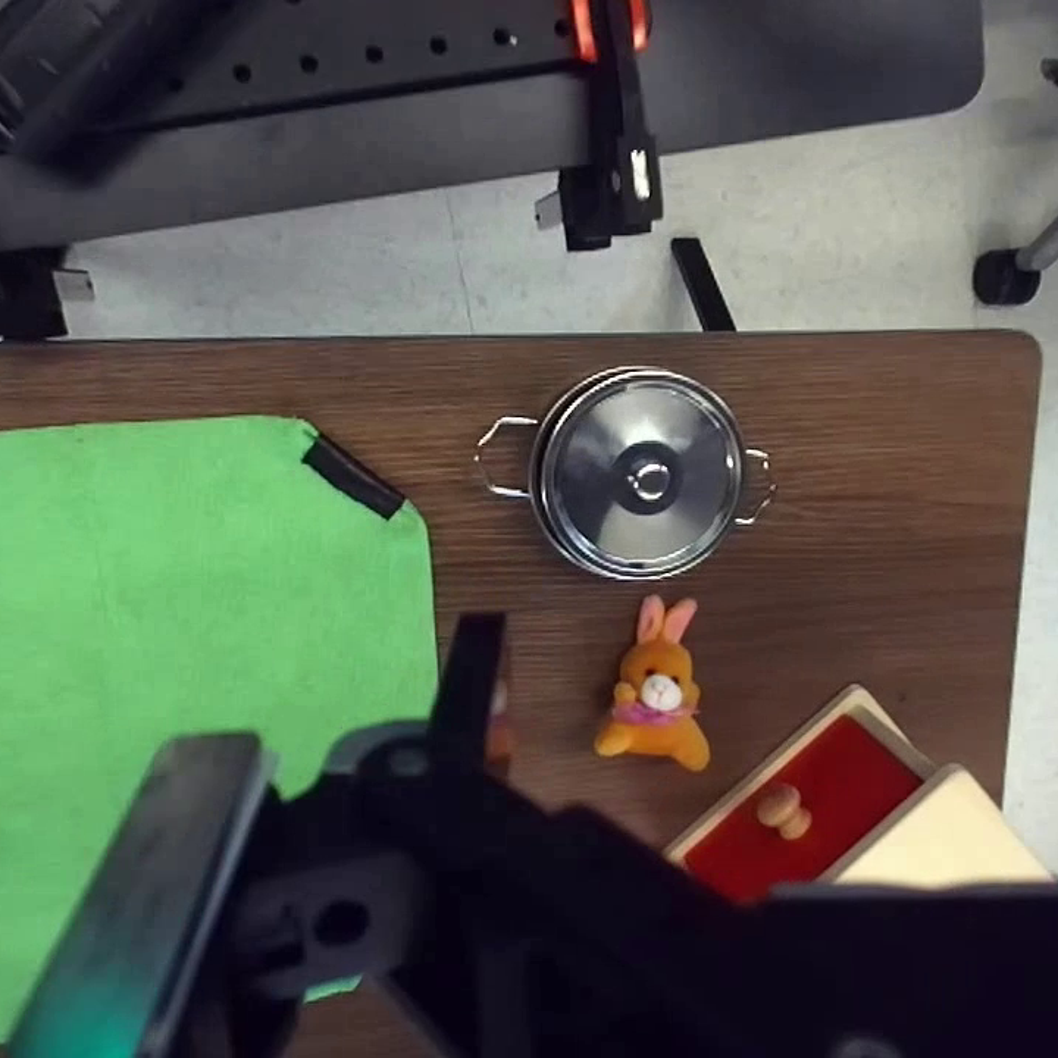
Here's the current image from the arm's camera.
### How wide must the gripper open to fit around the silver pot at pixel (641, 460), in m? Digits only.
0.103

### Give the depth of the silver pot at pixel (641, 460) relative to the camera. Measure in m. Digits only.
0.502

